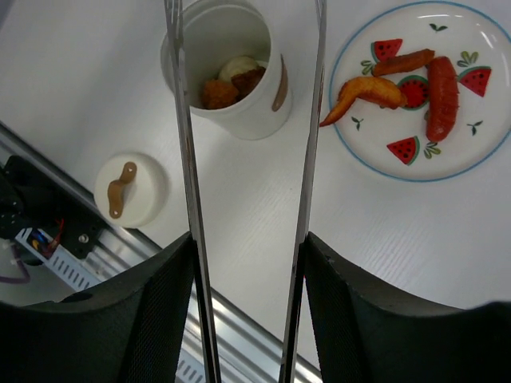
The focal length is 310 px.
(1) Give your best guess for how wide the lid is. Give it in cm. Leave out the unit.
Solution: 10.7
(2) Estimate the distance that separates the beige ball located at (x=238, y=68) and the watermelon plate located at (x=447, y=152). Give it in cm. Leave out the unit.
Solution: 26.1
